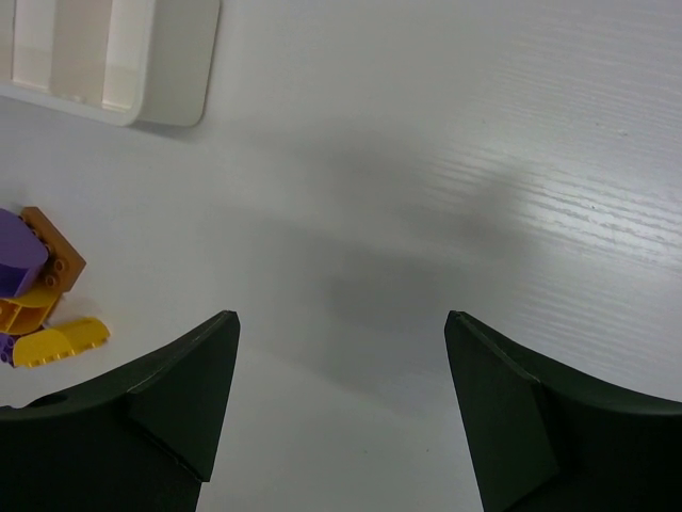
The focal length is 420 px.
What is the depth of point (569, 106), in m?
0.199
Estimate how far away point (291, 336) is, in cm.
26.3
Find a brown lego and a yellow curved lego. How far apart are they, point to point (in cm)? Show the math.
Brown lego: at (62, 269), depth ≈ 30.5 cm
Yellow curved lego: at (60, 341), depth ≈ 28.9 cm
Gap in the image plane ≈ 5.1 cm
Depth gap = 30.5 − 28.9 = 1.6 cm
Distance = √(gap in the image plane² + depth gap²) = √(5.1² + 1.6²) = 5.3 cm
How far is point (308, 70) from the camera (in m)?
0.238
